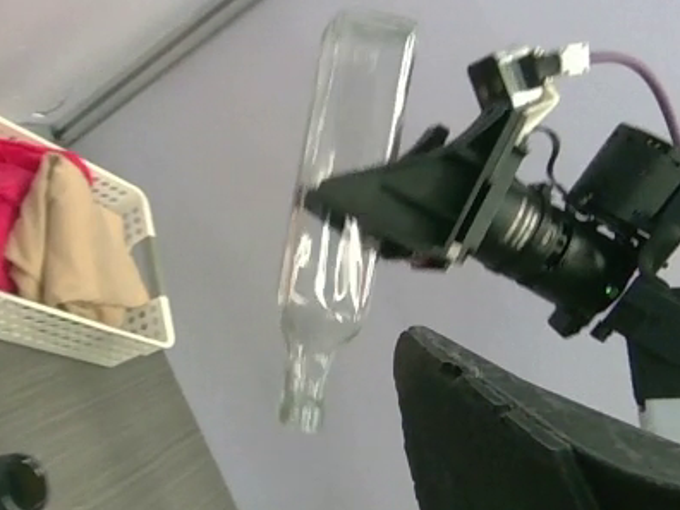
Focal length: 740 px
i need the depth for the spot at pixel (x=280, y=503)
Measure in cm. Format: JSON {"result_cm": 91.0}
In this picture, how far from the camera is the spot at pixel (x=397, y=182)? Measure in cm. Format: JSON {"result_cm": 44.9}
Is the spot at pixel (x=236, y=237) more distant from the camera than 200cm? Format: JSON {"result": false}
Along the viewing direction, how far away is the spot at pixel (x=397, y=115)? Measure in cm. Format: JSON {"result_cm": 45.9}
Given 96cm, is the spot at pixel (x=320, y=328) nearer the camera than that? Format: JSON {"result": true}
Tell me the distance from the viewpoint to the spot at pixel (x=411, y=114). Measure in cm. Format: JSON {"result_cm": 82.1}
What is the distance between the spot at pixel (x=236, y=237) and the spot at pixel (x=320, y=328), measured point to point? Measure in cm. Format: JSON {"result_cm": 46.6}
